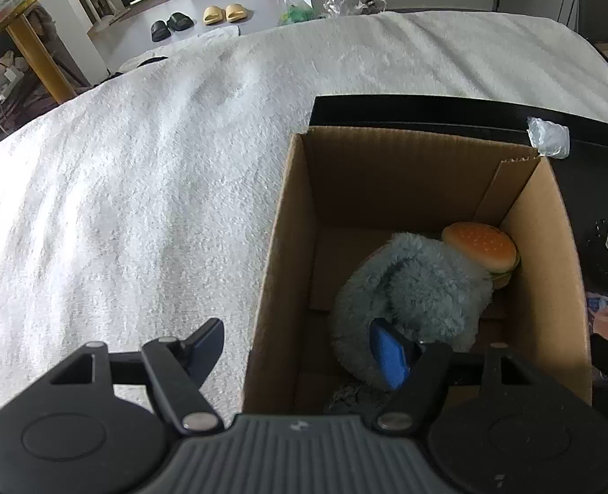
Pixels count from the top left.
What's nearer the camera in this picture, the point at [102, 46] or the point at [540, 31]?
point at [540, 31]
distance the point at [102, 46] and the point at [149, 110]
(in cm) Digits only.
217.2
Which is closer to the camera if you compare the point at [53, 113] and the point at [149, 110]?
point at [149, 110]
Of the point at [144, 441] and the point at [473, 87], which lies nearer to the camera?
point at [144, 441]
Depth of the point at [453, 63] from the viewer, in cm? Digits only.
35.2
